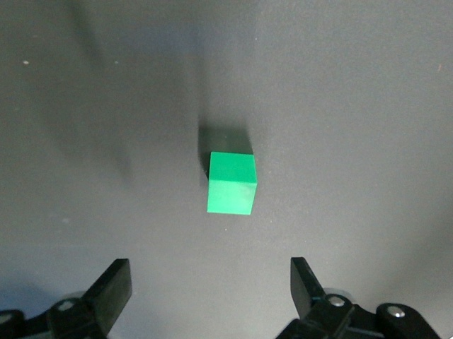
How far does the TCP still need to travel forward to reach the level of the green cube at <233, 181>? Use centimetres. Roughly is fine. 4 centimetres
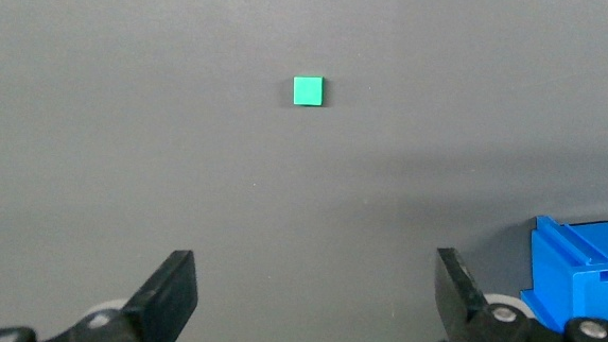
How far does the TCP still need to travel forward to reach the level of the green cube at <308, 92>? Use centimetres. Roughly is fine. 37 centimetres
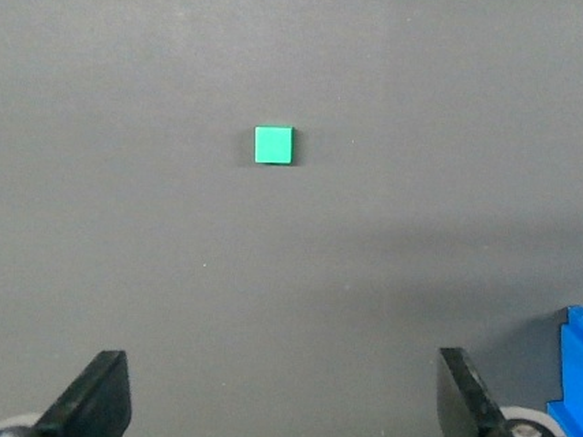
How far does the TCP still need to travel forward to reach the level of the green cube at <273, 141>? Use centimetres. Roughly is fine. 37 centimetres
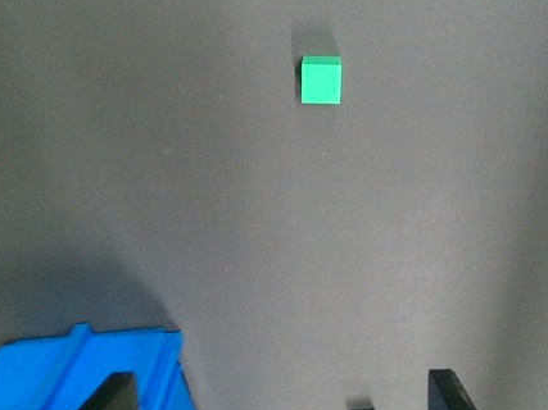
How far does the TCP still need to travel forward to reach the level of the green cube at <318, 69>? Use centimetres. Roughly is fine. 29 centimetres
